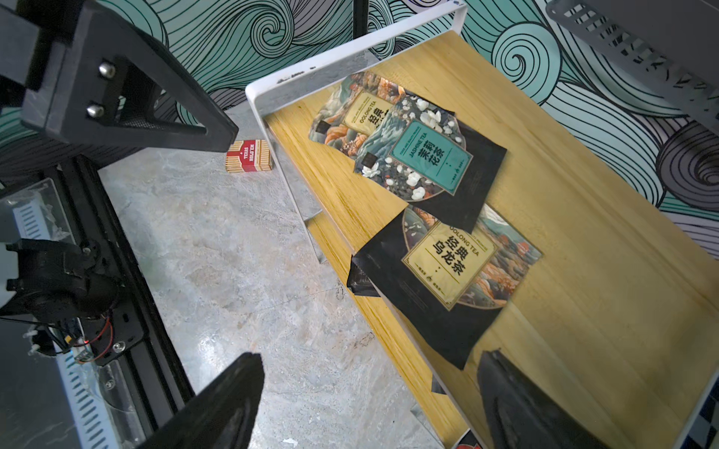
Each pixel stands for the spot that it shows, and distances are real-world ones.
Point x=138, y=231 to point x=170, y=181, how far?

106 millimetres

dist point x=137, y=293 to point x=631, y=432?

615 millimetres

What's the depth to point x=631, y=432?

128 millimetres

Which lies at the greater depth: point x=137, y=293 or point x=473, y=111?

Point x=137, y=293

What's the distance from my viewpoint to point x=138, y=231?

478 millimetres

Any idea how far point x=498, y=203 is from point x=473, y=111?

76 millimetres

Distance from camera to point x=623, y=106: does it exceed 200 millimetres? Yes or no?

Yes

